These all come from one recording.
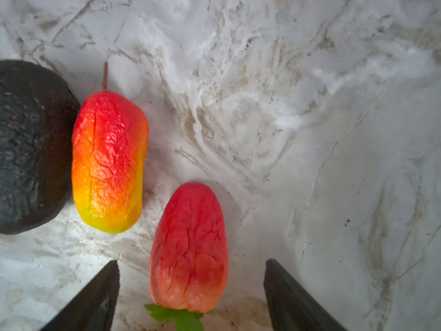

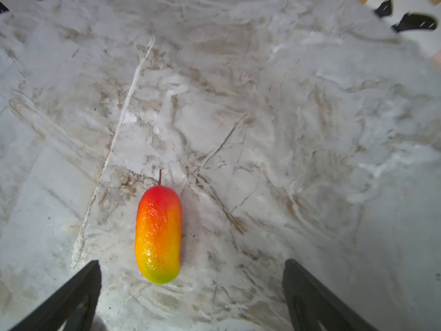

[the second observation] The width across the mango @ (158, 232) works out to 4.0 cm.
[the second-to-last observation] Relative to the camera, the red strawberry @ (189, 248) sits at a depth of 10.7 cm.
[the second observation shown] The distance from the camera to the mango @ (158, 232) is 15.8 cm.
